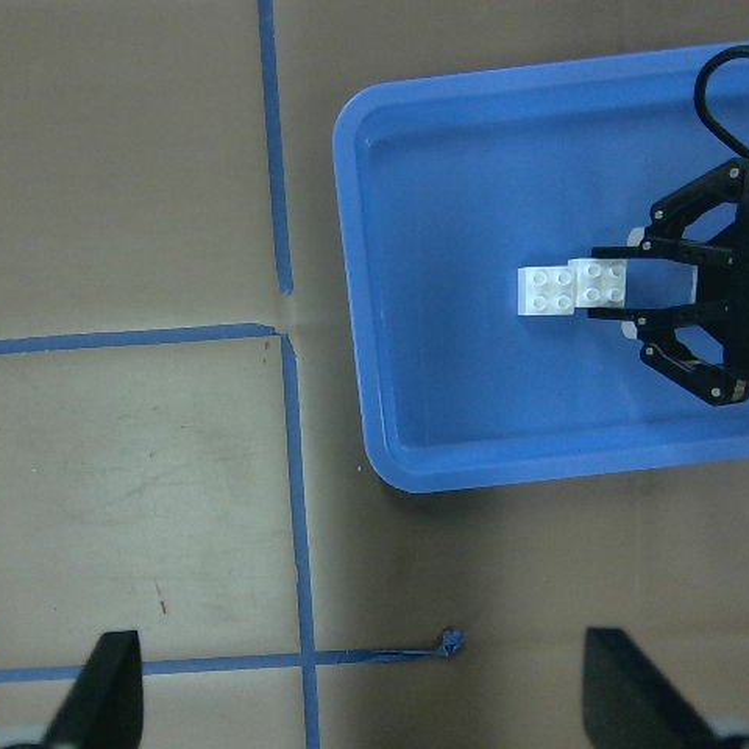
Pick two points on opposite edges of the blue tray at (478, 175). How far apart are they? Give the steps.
Physical size ≈ 26.3 cm
Opposite edges: (545, 66), (592, 474)
Size in the image = √((592 − 545)² + (474 − 66)²) = 411 px
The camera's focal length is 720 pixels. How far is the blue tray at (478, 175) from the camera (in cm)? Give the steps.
Depth = focal length × physical size ÷ size in the image = 720 × 26.3 ÷ 411 = 46.1 cm
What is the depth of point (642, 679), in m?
0.122
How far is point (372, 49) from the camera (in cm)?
48.6
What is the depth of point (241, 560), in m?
0.518
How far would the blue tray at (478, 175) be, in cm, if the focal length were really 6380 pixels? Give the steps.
Depth = focal length × physical size ÷ size in the image = 6380 × 26.3 ÷ 411 = 408.3 cm
